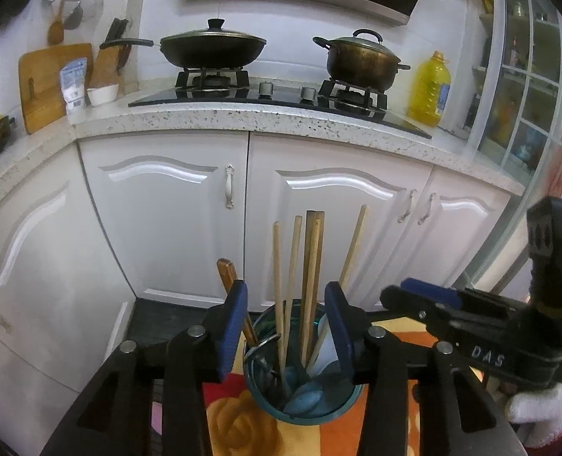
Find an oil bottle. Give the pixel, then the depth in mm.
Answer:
(431, 90), 684 mm

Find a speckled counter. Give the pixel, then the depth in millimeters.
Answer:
[250,117], 387 millimeters

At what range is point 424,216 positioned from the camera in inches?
22.36

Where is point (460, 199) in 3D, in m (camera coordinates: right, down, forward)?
(0.525, -0.086, 0.537)

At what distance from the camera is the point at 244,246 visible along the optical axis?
0.63m

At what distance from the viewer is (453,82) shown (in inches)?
29.45

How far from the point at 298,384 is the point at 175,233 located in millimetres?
504

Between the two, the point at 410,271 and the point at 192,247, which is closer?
the point at 192,247

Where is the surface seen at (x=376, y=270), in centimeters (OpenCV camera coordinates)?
(31.0, 13.6, 70.9)

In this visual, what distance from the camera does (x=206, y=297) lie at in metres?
0.78

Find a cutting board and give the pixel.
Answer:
[48, 86]

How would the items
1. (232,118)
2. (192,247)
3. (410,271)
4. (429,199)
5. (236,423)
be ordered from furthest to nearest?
1. (410,271)
2. (192,247)
3. (429,199)
4. (232,118)
5. (236,423)

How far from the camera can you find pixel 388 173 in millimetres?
490

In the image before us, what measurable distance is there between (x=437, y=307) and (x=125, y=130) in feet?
1.81

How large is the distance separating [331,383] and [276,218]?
41.6 centimetres

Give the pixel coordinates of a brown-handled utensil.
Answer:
(227,283)

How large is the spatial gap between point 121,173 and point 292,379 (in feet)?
1.81

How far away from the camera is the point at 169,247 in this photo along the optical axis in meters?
0.62

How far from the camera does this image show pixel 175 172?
0.47 m

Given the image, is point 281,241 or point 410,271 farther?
point 410,271

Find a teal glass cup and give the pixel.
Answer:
(307, 406)

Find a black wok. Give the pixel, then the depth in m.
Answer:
(212, 48), 0.449 m

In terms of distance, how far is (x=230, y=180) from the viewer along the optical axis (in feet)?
1.57
